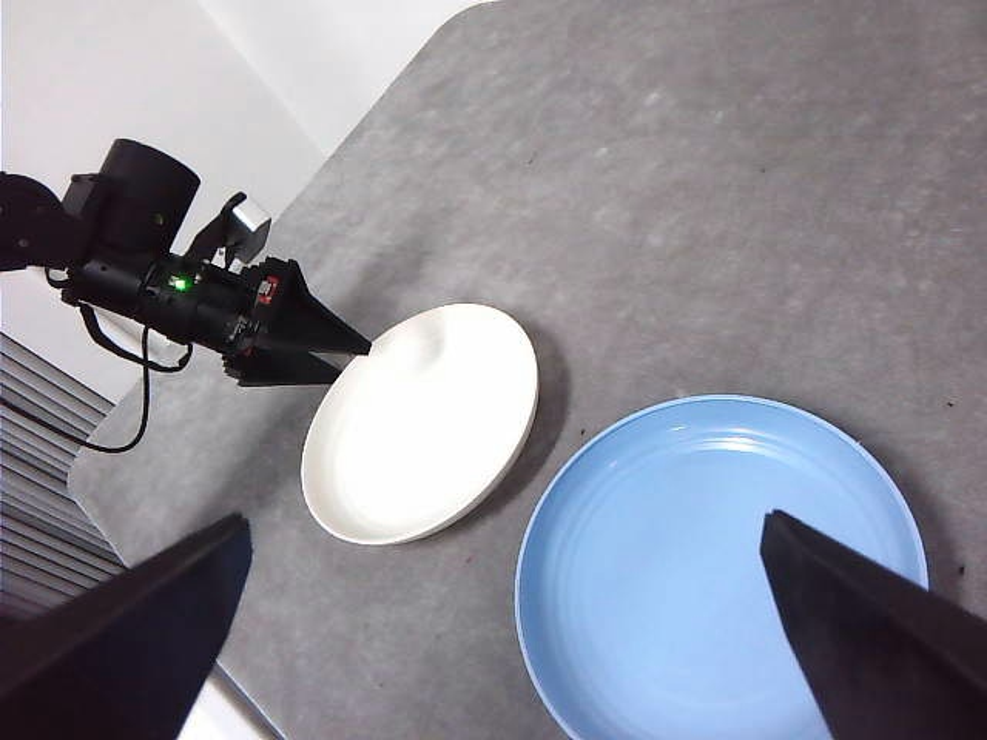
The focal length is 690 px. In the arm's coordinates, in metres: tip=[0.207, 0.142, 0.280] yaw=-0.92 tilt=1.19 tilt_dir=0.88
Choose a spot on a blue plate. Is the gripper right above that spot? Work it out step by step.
Blue plate: pixel (722, 563)
Going straight down, the gripper lands: below the image
Offset right in the image ≈ -0.010 m
Offset up in the image ≈ 0.111 m
Image right, in the arm's axes = (cos(yaw), sin(yaw)) = (cos(-0.92), sin(-0.92)) = (0.606, -0.796)
Image up, in the arm's axes = (-sin(yaw), cos(yaw)) = (0.796, 0.606)
Move = offset right · image right + offset up · image up = -0.010 · (0.606, -0.796) + 0.111 · (0.796, 0.606) = (0.082, 0.075) m
Target = tip + move = (0.207, 0.142) + (0.082, 0.075) = (0.289, 0.217) m
Distance to move = √(0.082² + 0.075²) = 0.111 m
Lined up (within 0.02 m)? 0.111 ≥ 0.02, so no
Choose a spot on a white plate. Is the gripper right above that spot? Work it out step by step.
White plate: pixel (420, 423)
Going straight down, the gripper lands: below the image
Offset right in the image ≈ -0.200 m
Offset up in the image ≈ 0.264 m
Image right, in the arm's axes = (cos(yaw), sin(yaw)) = (cos(-0.92), sin(-0.92)) = (0.606, -0.796)
Image up, in the arm's axes = (-sin(yaw), cos(yaw)) = (0.796, 0.606)
Move = offset right · image right + offset up · image up = -0.200 · (0.606, -0.796) + 0.264 · (0.796, 0.606) = (0.089, 0.319) m
Target = tip + move = (0.207, 0.142) + (0.089, 0.319) = (0.296, 0.461) m
Distance to move = √(0.089² + 0.319²) = 0.331 m
Lined up (within 0.02 m)? 0.331 ≥ 0.02, so no
